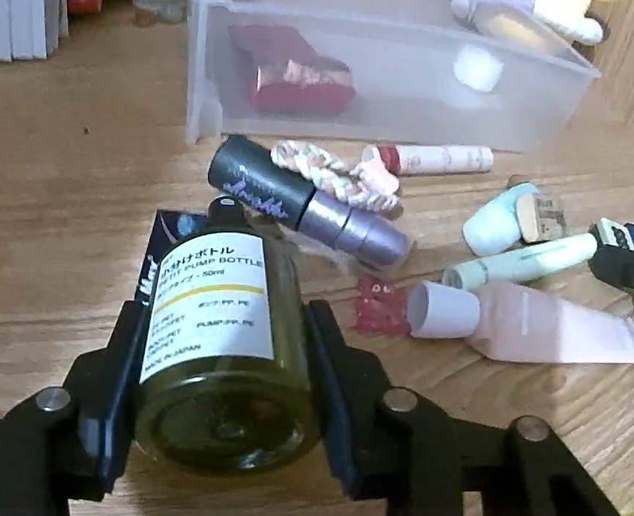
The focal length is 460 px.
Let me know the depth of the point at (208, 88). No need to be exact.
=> 0.20 meters
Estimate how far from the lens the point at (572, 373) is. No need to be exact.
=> 0.18 meters
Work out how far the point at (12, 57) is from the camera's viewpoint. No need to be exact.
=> 0.23 meters
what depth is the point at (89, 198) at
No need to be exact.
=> 0.18 meters
